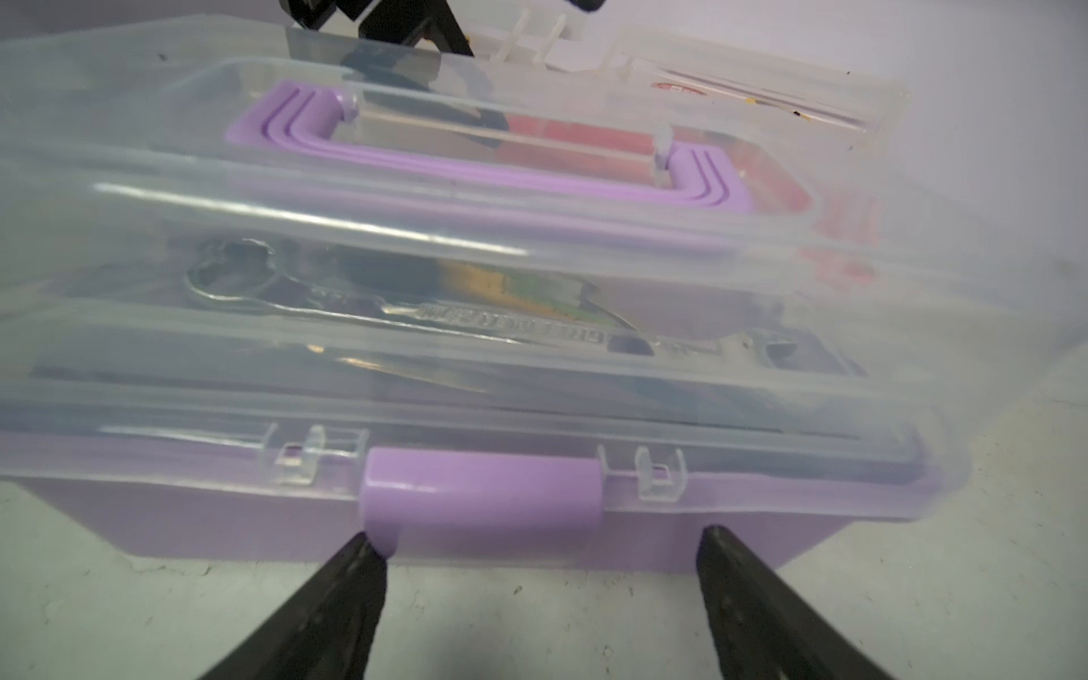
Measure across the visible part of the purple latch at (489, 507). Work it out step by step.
Physical span ~ 4.8 cm
Edge pixels: (360, 501), (601, 514)
Apparent span = sqrt((601 - 360)**2 + (514 - 501)**2) = 241 px
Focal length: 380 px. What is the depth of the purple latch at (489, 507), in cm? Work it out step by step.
Depth = focal length * physical span / apparent span = 380 * 4.8 / 241 = 7.6 cm
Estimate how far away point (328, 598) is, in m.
0.073
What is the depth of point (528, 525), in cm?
7.8
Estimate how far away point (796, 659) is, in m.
0.061
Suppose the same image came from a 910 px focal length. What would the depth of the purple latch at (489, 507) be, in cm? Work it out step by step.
Depth = focal length * physical span / apparent span = 910 * 4.8 / 241 = 18.1 cm
